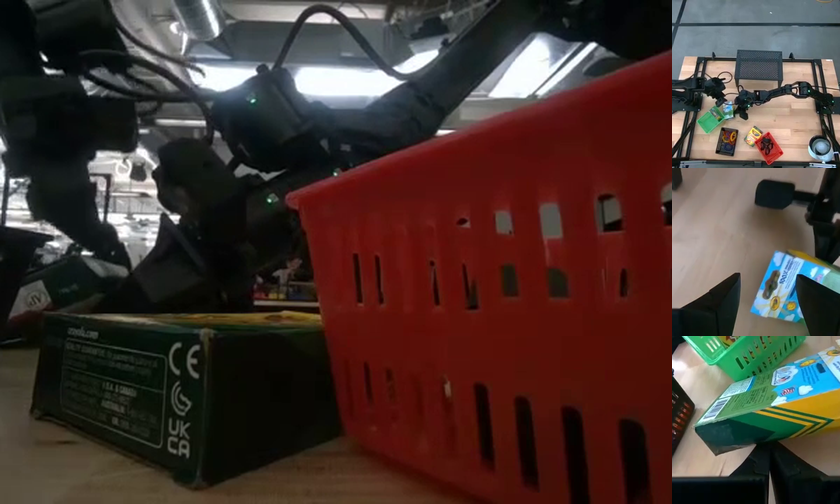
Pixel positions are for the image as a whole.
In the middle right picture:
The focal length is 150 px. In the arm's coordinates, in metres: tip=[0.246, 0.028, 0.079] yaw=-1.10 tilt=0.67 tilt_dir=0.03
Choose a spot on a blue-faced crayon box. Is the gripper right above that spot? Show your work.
Blue-faced crayon box: pixel (785, 286)
Where the gripper would land: (739, 285)
Error right in the image ~ 0.041 m
Error up in the image ~ -0.002 m
Image right, in the arm's axes = (cos(yaw), sin(yaw)) = (cos(-1.10), sin(-1.10)) = (0.454, -0.891)
Image up, in the arm's axes = (-sin(yaw), cos(yaw)) = (0.891, 0.454)
Move = error right * image right + error up * image up = 0.041 * (0.454, -0.891) + (-0.002) * (0.891, 0.454) = (0.017, -0.037) m
Goal = tip + move = (0.246, 0.028) + (0.017, -0.037) = (0.263, -0.009) m
Length of the move = sqrt(0.017**2 + (-0.037)**2) = 0.041 m
Lined up (within 0.02 m)? 0.041 >= 0.02, so no
